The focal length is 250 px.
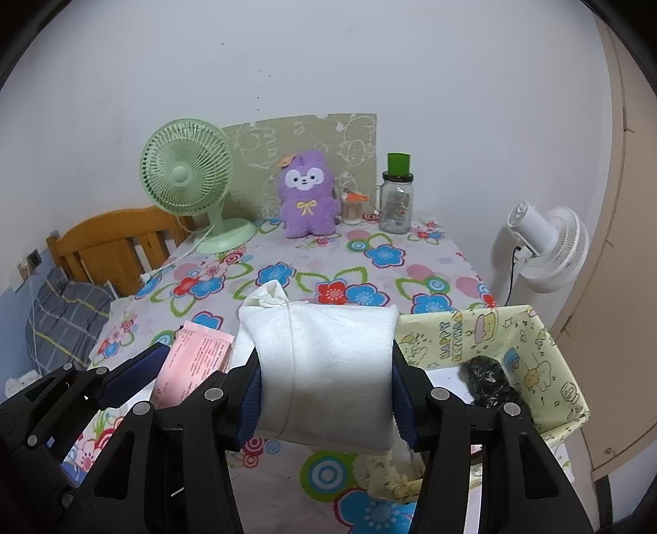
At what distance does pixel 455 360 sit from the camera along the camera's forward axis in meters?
0.254

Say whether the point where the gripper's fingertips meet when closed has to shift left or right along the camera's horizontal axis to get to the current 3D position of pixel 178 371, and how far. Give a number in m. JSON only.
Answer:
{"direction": "left", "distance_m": 0.086}

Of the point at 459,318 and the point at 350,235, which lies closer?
the point at 459,318

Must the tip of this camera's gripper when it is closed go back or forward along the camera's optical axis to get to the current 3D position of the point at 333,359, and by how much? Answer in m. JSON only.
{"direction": "back", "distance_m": 0.030}

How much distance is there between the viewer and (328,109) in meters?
0.537

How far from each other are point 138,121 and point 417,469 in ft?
3.249

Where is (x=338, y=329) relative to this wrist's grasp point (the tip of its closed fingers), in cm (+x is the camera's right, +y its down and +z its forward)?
(0.4, -1.7, -2.5)

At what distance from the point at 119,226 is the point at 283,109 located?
2.231 feet

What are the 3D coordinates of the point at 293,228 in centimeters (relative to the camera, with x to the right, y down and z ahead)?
(-7.6, -12.4, 57.7)

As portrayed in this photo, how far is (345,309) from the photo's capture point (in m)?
0.112

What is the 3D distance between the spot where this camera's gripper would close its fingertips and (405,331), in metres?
0.126

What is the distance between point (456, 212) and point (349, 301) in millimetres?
525

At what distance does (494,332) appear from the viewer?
0.762 ft

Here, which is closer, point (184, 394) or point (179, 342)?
point (184, 394)

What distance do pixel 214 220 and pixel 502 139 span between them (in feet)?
2.815

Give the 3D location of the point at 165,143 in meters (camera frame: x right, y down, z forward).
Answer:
(-0.321, -0.275, 0.373)

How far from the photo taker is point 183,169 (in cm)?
40.1

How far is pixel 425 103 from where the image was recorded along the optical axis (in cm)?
50.8

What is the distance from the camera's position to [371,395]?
0.296 ft

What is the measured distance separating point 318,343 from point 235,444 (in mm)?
53

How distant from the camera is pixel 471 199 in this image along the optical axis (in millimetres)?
659

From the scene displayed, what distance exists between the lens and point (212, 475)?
0.141 feet

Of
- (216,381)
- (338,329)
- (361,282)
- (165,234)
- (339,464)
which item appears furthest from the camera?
(165,234)

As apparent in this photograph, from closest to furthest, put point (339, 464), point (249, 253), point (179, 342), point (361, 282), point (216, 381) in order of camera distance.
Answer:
point (216, 381) < point (179, 342) < point (339, 464) < point (361, 282) < point (249, 253)

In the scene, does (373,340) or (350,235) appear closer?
(373,340)

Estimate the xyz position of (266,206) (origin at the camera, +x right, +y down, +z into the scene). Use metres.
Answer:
(-0.174, -0.217, 0.693)

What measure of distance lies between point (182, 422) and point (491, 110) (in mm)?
863
